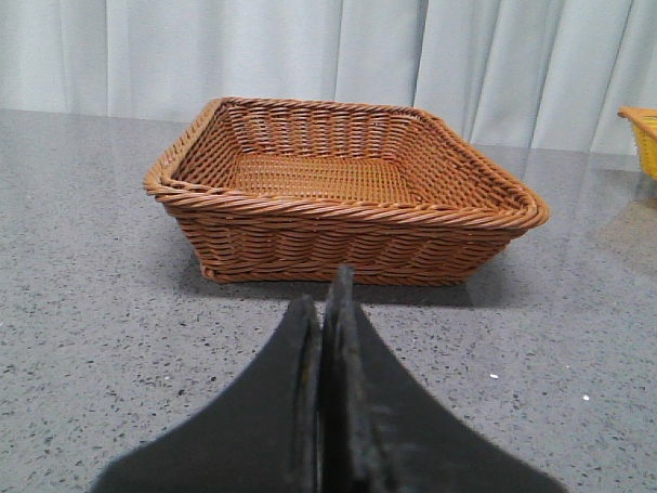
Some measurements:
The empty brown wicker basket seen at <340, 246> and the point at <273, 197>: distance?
Best guess: 5 centimeters.
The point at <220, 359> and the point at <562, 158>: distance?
Best guess: 64 centimeters.
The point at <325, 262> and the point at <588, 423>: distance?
Best guess: 16 centimeters.
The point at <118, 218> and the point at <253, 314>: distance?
Best guess: 18 centimeters.
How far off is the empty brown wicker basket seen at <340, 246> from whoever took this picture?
31 centimeters.
